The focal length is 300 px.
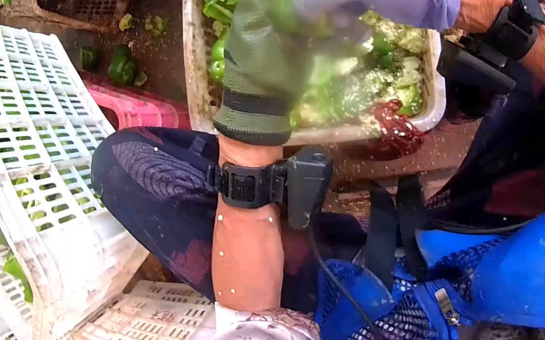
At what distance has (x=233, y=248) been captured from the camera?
0.25 metres

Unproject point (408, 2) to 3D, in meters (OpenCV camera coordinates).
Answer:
(0.085, -0.104, 0.151)

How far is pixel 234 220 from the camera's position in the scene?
24.9cm

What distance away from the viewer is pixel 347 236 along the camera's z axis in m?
0.34

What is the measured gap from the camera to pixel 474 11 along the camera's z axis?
14.0 cm

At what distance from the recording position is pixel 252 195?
9.33 inches

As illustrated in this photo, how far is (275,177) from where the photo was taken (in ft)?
0.80

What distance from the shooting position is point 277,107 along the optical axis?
226 millimetres

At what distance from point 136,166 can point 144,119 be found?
0.963ft

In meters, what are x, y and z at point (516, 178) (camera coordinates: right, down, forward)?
(0.263, 0.024, 0.245)

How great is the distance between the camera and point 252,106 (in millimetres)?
219

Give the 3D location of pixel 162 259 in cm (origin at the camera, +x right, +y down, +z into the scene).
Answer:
(-12.2, 10.3, 30.2)

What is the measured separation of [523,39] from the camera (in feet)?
0.44
